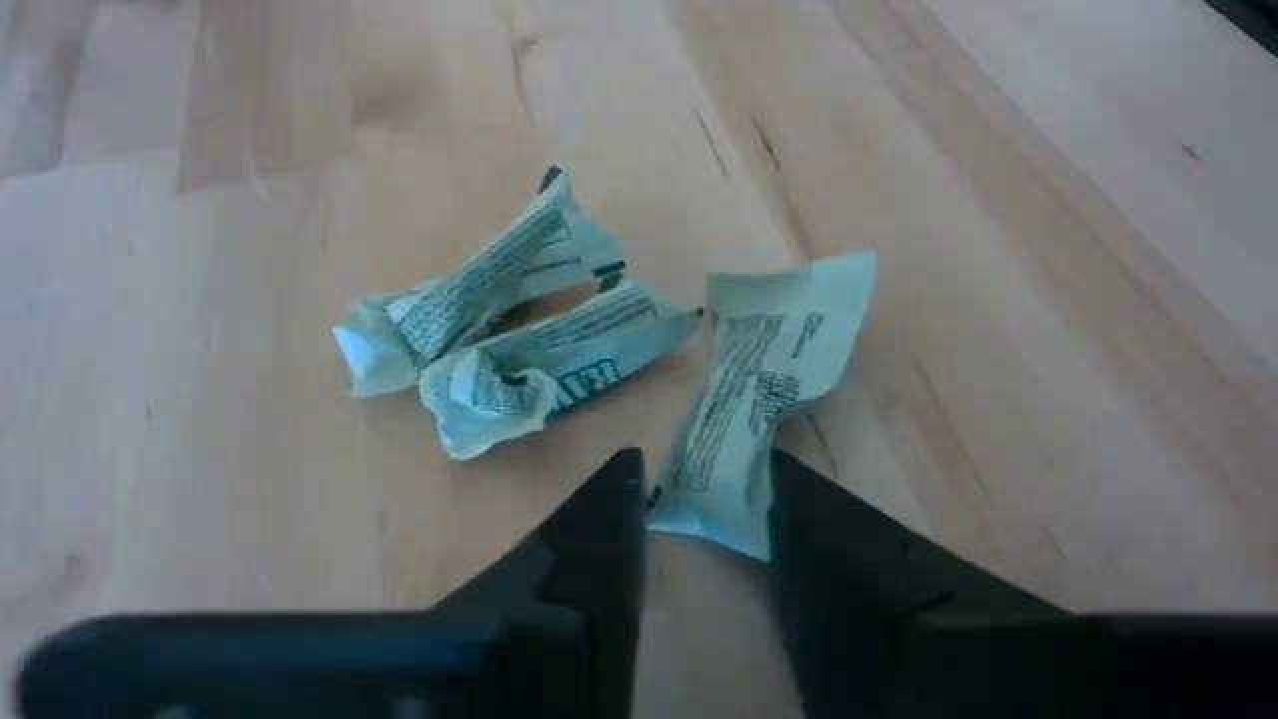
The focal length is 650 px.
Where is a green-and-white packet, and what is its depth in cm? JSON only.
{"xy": [791, 312], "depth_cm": 11.1}
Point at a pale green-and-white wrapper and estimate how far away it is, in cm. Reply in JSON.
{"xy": [516, 378], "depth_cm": 11.1}
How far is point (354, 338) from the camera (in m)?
0.121
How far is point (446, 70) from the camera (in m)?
0.174
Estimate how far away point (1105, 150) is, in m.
0.149
